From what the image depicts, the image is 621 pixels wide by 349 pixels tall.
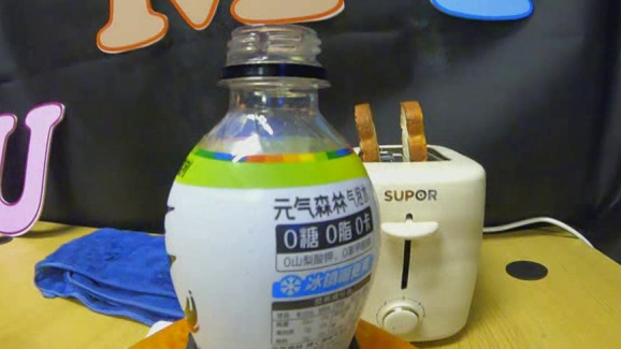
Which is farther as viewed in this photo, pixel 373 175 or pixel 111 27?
pixel 111 27

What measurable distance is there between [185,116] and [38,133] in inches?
14.89

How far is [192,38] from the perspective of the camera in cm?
45.7

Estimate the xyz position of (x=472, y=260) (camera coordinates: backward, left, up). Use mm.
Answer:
(-251, -133, -79)

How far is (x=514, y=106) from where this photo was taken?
448 millimetres

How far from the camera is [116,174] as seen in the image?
1.886 feet

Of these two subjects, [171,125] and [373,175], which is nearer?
[373,175]

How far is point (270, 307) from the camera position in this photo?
0.077 m

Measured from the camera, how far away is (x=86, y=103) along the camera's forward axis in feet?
1.747

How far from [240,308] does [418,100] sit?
18.38 inches

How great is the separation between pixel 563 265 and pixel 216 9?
2.114ft

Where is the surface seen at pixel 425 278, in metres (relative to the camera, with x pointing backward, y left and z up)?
(-0.255, -0.094, -0.095)

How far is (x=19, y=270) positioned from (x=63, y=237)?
0.571 feet

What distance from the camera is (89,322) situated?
29.0cm

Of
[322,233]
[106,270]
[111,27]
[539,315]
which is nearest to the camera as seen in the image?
[322,233]

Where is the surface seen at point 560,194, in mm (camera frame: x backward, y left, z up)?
(-469, -424, -41)

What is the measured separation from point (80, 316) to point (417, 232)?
0.372 metres

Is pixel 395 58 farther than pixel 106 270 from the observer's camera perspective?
Yes

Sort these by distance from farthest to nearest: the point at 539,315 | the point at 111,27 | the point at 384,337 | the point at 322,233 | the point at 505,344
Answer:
1. the point at 111,27
2. the point at 539,315
3. the point at 505,344
4. the point at 384,337
5. the point at 322,233

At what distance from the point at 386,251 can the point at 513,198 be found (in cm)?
35.7

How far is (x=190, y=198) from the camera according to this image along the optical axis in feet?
0.267

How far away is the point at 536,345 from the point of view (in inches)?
8.99

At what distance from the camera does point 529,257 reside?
41.4 cm
